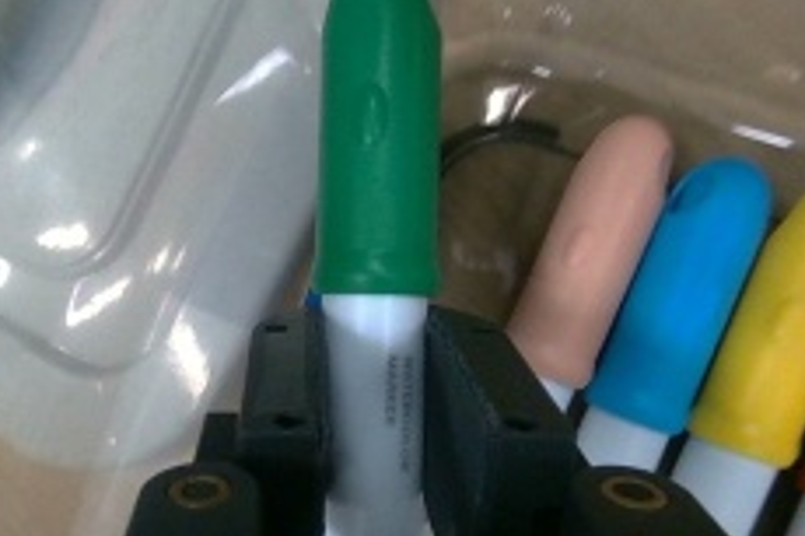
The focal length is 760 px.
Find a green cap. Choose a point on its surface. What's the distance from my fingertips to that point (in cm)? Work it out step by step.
Where the fingertips would meet: at (356, 383), depth ≈ 11.2 cm
Green cap: at (383, 40), depth ≈ 9.5 cm
Forward = object depth - fingertip depth = 9.5 - 11.2 = -1.7 cm
Right of the fingertips ≈ 0.2 cm
Down from the fingertips ≈ -4.4 cm
Distance = √(forward² + right² + down²) = √((-1.7)² + 0.2² + (-4.4)²) = 4.7 cm
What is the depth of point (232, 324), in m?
0.158
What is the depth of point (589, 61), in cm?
14.7
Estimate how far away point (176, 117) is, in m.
0.160
